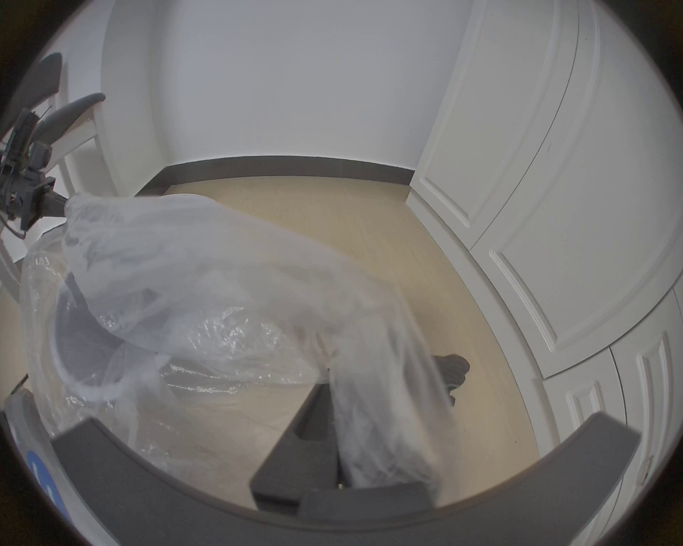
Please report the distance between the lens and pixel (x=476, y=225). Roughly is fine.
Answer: 18 inches
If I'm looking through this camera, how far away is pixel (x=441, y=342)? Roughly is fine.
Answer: 15 inches
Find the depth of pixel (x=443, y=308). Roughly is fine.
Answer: 18 inches
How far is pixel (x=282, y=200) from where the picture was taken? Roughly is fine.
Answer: 24 inches
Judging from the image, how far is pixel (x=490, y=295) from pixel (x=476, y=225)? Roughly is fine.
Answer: 8 inches
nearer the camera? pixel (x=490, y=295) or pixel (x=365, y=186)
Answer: Pixel (x=490, y=295)
